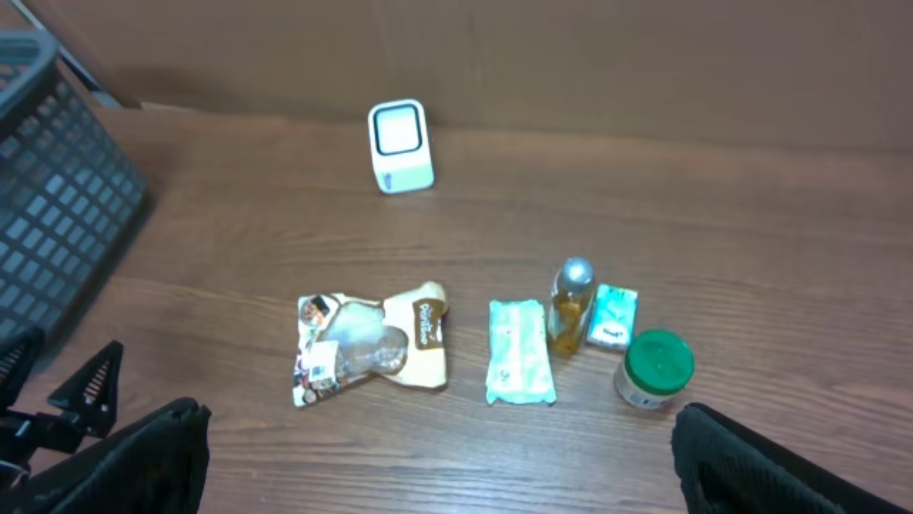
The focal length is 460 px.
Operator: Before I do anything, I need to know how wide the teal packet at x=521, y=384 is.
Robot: About 6.7 cm
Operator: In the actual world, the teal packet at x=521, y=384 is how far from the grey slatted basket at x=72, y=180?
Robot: About 66.3 cm
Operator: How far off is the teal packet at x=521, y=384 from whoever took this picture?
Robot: About 54.5 cm
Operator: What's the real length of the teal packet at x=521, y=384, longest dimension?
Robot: About 12.2 cm
